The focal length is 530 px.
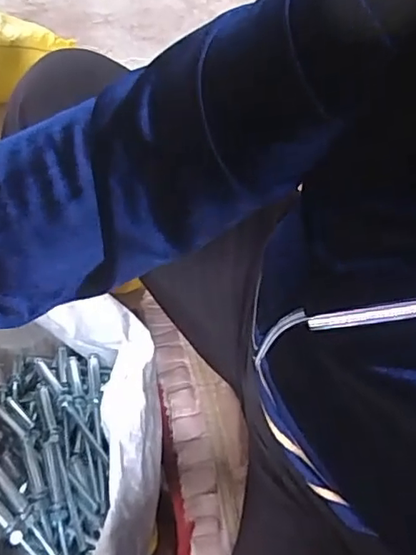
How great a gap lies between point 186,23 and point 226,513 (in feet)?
4.919

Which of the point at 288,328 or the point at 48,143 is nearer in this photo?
the point at 48,143

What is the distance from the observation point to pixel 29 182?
277 millimetres

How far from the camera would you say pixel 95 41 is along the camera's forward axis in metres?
1.423

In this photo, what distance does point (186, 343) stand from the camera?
568 millimetres

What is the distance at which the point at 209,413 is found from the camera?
52.7 cm

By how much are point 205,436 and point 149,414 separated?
10.1cm

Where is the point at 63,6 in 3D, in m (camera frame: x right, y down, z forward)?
(-0.453, -0.847, 1.517)

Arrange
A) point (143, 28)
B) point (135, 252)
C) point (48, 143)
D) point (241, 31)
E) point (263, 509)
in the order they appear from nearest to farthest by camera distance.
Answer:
point (241, 31), point (48, 143), point (135, 252), point (263, 509), point (143, 28)

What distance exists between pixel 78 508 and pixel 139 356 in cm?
14.6

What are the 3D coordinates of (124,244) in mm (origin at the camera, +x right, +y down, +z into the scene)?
(-52, -22, 320)

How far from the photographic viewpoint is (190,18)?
1653 millimetres

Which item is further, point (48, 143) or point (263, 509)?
point (263, 509)

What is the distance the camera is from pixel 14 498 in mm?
456

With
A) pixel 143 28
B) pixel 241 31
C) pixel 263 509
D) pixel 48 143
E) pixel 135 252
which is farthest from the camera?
pixel 143 28

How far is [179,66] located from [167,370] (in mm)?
348

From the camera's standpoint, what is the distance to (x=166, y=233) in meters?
0.317

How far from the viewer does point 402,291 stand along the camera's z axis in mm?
257

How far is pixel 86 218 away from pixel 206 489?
291 mm

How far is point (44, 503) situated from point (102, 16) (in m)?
1.457

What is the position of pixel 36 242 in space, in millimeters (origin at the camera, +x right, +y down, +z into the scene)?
(-96, -20, 290)

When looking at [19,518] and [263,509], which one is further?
[19,518]

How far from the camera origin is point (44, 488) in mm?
477
